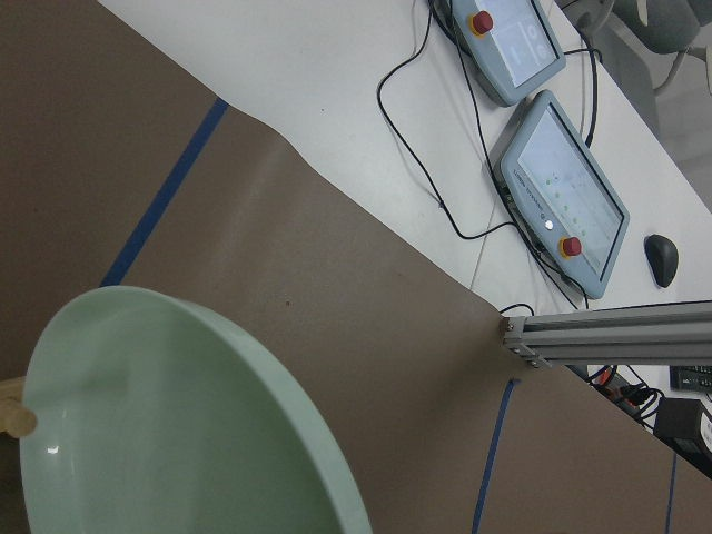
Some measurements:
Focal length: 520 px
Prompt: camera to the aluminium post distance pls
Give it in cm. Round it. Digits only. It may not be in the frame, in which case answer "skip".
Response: 46

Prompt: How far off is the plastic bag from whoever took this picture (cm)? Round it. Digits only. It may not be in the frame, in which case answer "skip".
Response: skip

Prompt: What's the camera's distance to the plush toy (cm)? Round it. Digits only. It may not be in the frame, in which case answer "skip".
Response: skip

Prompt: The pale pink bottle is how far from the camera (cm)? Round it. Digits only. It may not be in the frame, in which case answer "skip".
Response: skip

